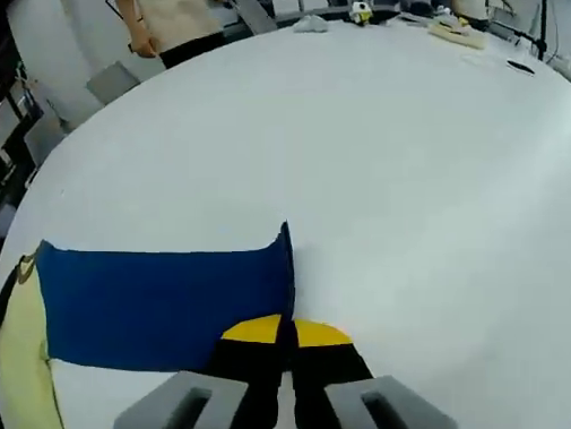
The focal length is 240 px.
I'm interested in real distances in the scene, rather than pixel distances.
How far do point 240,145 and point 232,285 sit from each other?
16.8cm

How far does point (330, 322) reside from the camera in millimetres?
132

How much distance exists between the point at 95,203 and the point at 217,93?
0.28 meters

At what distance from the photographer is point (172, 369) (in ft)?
0.40

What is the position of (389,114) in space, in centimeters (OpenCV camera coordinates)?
(12.2, -11.5, 24.2)

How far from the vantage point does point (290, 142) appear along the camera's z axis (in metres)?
0.24

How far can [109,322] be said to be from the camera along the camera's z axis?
14.5cm

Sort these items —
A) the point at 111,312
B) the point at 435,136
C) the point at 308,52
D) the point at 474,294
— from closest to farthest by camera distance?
the point at 474,294 < the point at 111,312 < the point at 435,136 < the point at 308,52

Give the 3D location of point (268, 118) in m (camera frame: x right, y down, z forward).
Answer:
(-0.021, -0.121, 0.282)

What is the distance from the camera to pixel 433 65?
326 millimetres

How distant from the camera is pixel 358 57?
37.8 centimetres

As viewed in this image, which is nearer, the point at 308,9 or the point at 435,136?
the point at 435,136

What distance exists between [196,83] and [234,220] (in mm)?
441

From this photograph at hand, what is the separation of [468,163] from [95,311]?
37.9cm

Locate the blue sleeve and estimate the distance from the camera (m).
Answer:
(162,300), 0.153 m

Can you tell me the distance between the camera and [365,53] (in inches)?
15.33

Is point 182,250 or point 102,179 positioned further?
point 102,179

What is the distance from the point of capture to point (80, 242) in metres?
0.23
